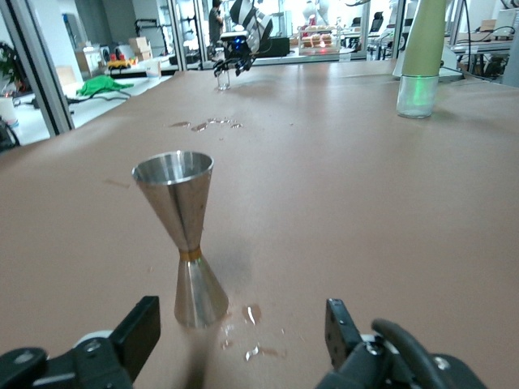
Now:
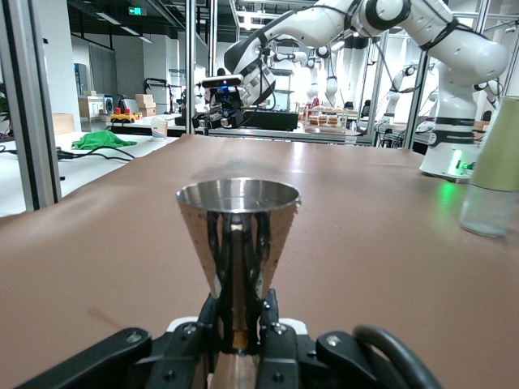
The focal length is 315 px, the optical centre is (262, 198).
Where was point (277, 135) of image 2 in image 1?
[271, 63]
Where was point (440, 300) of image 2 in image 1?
[346, 156]
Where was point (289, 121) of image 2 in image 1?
[282, 46]
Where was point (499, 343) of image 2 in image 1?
[370, 172]
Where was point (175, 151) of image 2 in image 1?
[168, 87]
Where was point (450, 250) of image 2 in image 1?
[376, 129]
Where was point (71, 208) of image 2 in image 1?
[84, 133]
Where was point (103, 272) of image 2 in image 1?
[111, 164]
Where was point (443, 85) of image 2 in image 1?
out of view
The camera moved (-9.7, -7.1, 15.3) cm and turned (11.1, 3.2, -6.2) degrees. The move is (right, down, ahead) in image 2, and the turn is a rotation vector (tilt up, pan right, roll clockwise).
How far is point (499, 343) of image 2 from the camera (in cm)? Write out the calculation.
Match in image 1: (370, 172)
Lens distortion: small
Corrected for the turn = (370, 172) rotated by (-11.1, -3.2, 6.2) degrees = (350, 244)
Disparity in x = 350 − 499 = -149 px
Pixels from centre = 350 − 262 = 88 px
Depth = (focal length × move right − pixels from centre × move ahead) ÷ disparity = (315 × (-9.7) − 88 × 15.3) ÷ (-149) = (-3055.5 − 1346.4) ÷ (-149) = -4401.9 ÷ (-149) = 29.5 cm
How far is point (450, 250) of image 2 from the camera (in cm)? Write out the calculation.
Match in image 1: (376, 129)
Lens distortion: small
Corrected for the turn = (376, 129) rotated by (-11.1, -3.2, 6.2) degrees = (358, 203)
Disparity in x = 358 − 450 = -92 px
Pixels from centre = 358 − 262 = 96 px
Depth = (focal length × move right − pixels from centre × move ahead) ÷ disparity = (315 × (-9.7) − 96 × 15.3) ÷ (-92) = (-3055.5 − 1468.8) ÷ (-92) = -4524.3 ÷ (-92) = 49.2 cm
